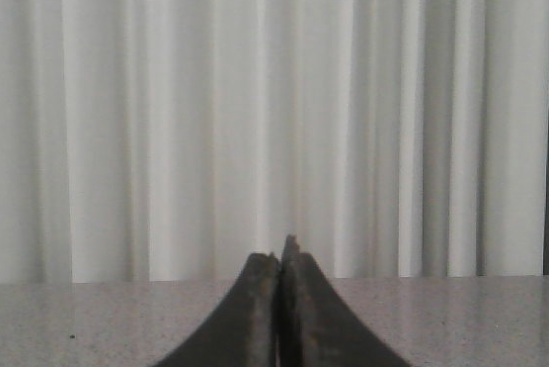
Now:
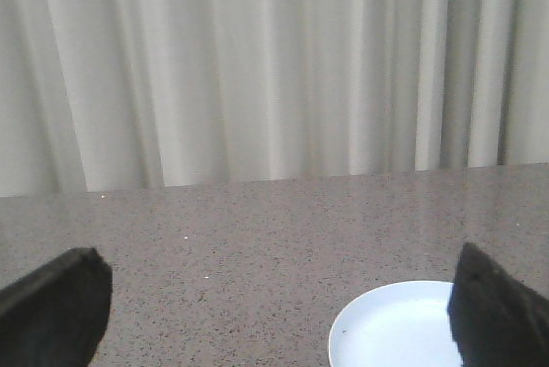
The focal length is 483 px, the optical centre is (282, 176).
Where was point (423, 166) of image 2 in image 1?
[405, 271]
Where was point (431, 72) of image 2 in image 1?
[411, 180]
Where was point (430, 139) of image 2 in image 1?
[411, 244]
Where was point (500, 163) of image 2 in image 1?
[479, 274]
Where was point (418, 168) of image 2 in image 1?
[401, 273]
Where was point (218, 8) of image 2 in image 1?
[220, 113]
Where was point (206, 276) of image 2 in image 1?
hidden
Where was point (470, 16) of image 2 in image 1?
[444, 133]
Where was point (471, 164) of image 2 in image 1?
[451, 273]
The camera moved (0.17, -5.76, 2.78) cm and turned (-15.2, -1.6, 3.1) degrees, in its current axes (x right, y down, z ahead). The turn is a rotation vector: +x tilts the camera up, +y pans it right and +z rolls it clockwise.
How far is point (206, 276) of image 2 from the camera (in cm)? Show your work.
In image 1: hidden, so can't triangulate
Depth ≈ 54.2 cm
